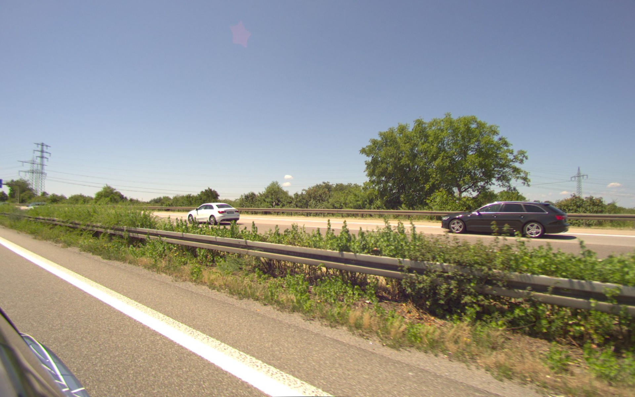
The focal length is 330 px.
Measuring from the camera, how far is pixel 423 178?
1047 inches

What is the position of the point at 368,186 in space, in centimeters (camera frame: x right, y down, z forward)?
(515, -98, 3033)

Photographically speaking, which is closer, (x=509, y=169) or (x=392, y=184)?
(x=509, y=169)

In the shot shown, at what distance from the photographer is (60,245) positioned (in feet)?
39.0

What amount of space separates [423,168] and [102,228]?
2190 cm

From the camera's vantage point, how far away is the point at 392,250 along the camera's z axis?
34.5 feet

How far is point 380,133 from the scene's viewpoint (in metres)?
28.3

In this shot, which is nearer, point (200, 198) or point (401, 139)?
point (401, 139)

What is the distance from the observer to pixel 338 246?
38.0 feet

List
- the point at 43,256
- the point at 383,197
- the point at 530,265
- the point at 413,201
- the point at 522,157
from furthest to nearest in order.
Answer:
1. the point at 383,197
2. the point at 413,201
3. the point at 522,157
4. the point at 43,256
5. the point at 530,265

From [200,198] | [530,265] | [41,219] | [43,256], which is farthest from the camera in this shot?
[200,198]

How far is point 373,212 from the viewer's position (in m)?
25.5

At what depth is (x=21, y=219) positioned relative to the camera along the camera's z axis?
20.7 metres

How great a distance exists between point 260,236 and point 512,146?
1933 cm

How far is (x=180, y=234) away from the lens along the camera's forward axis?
27.4ft

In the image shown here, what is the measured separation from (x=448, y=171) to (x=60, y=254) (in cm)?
2290

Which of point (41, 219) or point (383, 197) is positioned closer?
point (41, 219)

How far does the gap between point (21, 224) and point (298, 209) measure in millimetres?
21999

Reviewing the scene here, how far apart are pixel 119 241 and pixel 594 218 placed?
54.1ft

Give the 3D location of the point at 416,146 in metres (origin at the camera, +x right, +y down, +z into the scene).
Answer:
(8.74, -4.13, 27.73)

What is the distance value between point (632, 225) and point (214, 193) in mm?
43951

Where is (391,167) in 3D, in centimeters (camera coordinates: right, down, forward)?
(695, -254, 2899)

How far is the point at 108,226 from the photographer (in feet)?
36.9
